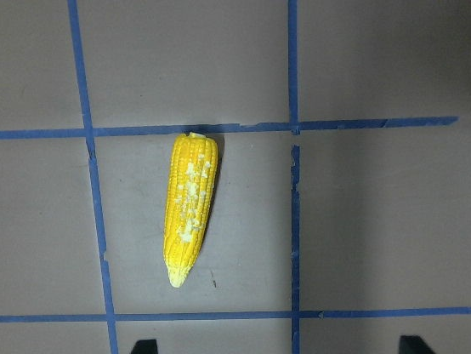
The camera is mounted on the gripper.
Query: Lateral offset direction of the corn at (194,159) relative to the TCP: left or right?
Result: Left
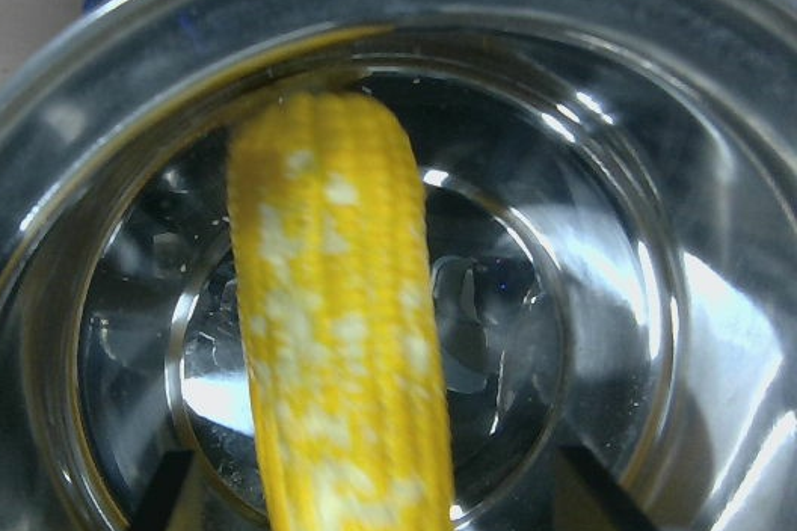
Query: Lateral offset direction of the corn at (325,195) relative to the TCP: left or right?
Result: Left
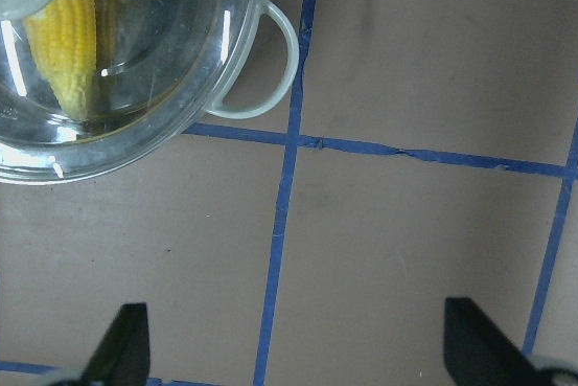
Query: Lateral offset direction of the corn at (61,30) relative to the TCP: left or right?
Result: Left
